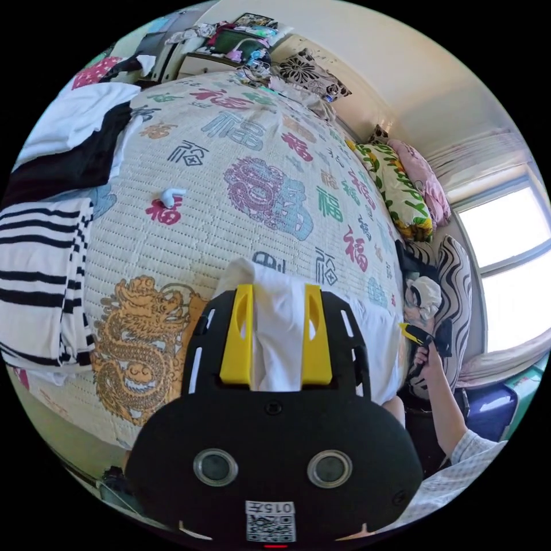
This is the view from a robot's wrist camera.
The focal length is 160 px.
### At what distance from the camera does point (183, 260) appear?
15.1 centimeters

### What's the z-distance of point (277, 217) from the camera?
23.1 centimeters

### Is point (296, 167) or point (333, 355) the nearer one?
Point (333, 355)

